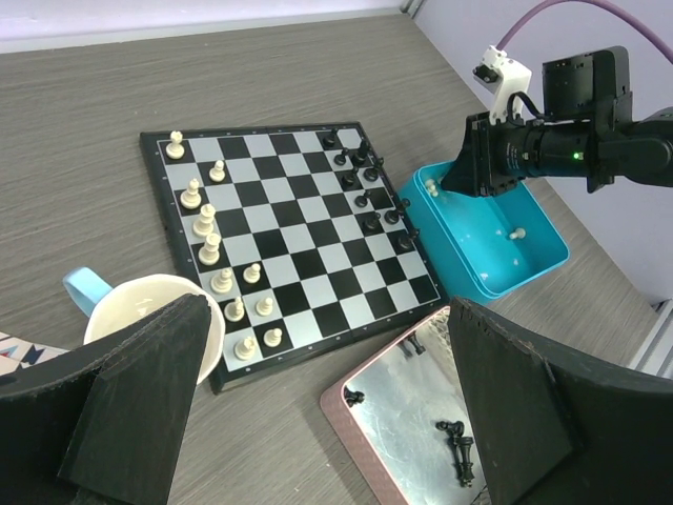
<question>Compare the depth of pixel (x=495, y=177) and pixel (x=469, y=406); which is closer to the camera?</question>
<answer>pixel (x=469, y=406)</answer>
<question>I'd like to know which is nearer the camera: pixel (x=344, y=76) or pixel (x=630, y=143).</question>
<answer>pixel (x=630, y=143)</answer>
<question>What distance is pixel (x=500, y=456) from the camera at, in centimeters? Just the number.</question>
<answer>10.5</answer>
